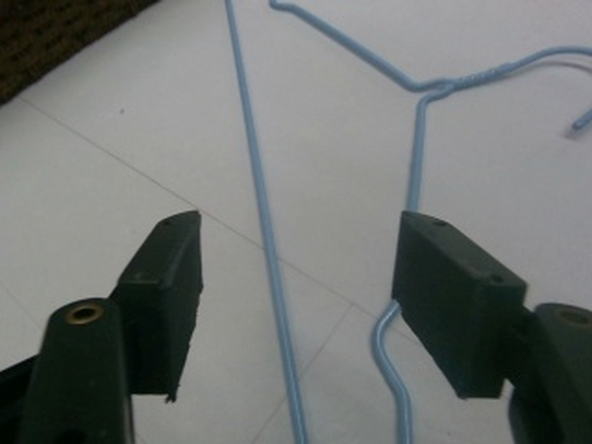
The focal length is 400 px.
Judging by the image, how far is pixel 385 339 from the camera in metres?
0.163

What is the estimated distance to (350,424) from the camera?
0.147m

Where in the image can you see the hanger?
(417,147)

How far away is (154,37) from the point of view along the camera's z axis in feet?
1.005

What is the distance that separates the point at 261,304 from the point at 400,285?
87mm

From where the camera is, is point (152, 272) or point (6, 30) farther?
point (6, 30)

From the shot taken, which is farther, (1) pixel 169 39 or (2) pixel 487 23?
(1) pixel 169 39

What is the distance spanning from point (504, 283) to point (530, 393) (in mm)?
17

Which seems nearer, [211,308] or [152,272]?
[152,272]

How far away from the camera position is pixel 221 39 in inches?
11.63

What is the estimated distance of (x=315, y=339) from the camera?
0.165 meters

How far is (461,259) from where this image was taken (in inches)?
3.11

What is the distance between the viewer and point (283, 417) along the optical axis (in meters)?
0.150

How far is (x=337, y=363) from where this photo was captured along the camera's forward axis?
160mm

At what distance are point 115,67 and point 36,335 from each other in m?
0.204

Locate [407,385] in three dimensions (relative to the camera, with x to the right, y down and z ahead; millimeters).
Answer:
(41, 61, 153)

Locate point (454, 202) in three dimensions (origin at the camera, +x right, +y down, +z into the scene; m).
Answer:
(0.074, -0.009, 0.197)

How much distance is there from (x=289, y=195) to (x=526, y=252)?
109 mm
